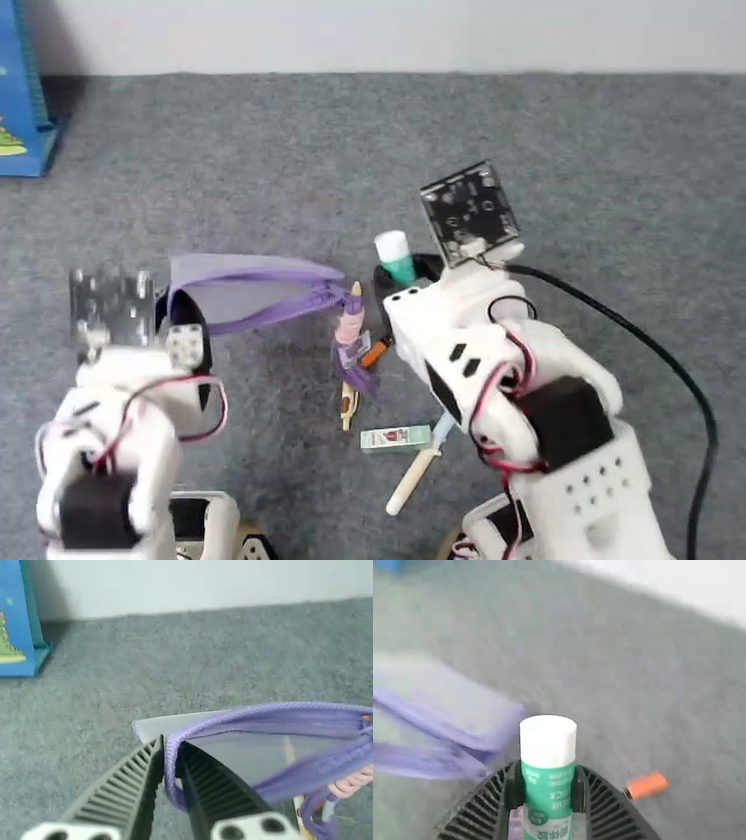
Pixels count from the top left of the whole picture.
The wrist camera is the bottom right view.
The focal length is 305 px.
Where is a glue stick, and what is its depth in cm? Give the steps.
Position in the image: (547, 739)
Edge pixels: (526, 800), (570, 800)
Size in pixels = 570 - 526 = 44 px
Physical size ≈ 1.8 cm
Depth = focal length · physical size / size in pixels = 305 · 1.8 / 44 = 12.5 cm
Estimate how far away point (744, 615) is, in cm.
41.0
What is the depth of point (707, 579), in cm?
39.7
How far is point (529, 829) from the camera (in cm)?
13.0
